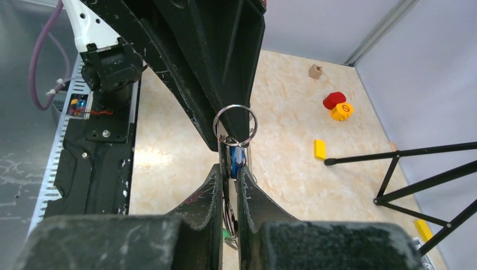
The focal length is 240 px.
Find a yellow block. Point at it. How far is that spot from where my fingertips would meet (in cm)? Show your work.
Where the fingertips would meet: at (232, 170), depth ≈ 14.9 cm
Yellow block: at (320, 153), depth ≈ 60.2 cm
Ahead = object depth - fingertip depth = 60.2 - 14.9 = 45.3 cm
Right of the fingertips ≈ 20.6 cm
Down from the fingertips ≈ 2.1 cm
Total distance = √(ahead² + right² + down²) = √(45.3² + 20.6² + 2.1²) = 49.8 cm
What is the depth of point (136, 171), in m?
0.448
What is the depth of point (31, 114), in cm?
43.3
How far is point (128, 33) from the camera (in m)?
0.116
